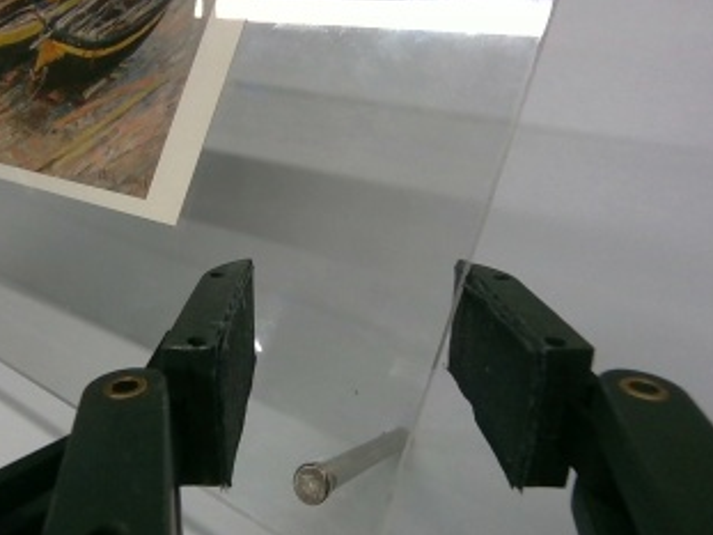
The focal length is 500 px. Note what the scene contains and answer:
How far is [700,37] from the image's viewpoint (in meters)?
0.256

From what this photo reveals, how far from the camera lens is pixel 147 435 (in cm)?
5.7

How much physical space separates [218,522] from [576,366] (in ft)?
0.408

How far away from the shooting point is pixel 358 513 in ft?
0.484

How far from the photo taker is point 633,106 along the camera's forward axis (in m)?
0.234

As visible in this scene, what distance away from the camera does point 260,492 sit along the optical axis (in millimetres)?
154

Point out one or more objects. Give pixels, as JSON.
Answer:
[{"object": "metal standoff pin", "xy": [345, 469]}]

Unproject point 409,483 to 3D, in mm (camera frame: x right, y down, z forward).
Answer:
(15, 64, 150)

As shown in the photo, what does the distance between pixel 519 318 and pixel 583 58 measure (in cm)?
23.0

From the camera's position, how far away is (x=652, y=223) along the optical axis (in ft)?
0.638

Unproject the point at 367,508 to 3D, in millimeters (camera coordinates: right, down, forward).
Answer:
(3, 71, 148)

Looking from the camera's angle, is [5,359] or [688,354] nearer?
[688,354]

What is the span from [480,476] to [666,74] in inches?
8.20

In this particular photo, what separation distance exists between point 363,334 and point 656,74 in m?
0.190

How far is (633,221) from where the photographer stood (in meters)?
0.196

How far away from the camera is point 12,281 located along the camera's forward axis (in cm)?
22.7

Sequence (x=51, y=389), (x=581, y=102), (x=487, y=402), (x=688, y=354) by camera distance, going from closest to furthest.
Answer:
(x=487, y=402) → (x=688, y=354) → (x=51, y=389) → (x=581, y=102)

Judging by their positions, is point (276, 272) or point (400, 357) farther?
point (276, 272)
